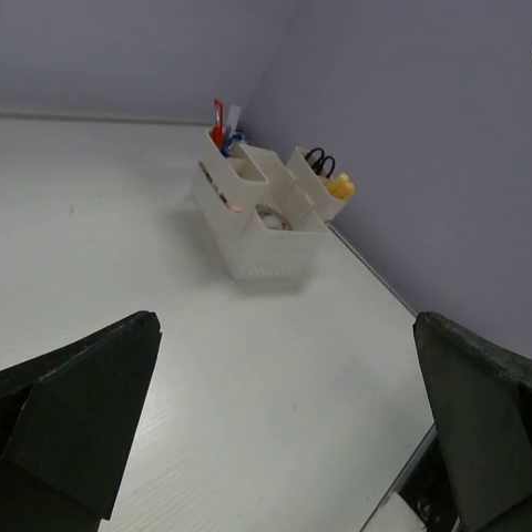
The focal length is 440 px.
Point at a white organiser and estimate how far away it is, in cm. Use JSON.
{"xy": [251, 177], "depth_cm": 58.8}
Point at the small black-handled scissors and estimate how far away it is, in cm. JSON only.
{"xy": [317, 165], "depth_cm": 70.3}
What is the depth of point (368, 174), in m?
0.86
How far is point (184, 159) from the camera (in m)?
0.77
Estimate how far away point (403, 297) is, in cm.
87.2
